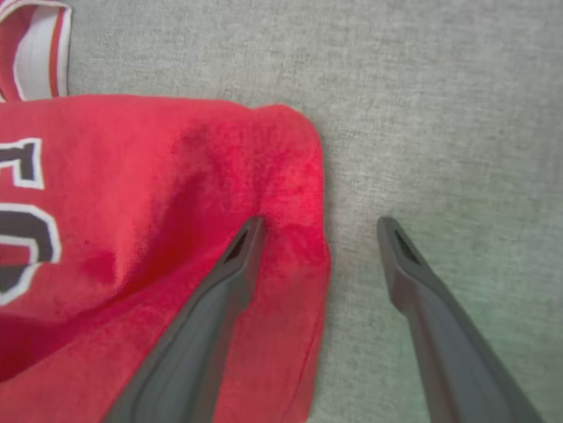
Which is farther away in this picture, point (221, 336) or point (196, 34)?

point (196, 34)

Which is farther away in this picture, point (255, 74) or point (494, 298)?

point (255, 74)

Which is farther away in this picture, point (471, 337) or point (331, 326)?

point (331, 326)

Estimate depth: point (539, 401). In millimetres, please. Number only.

84

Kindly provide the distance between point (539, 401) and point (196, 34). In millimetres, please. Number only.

197

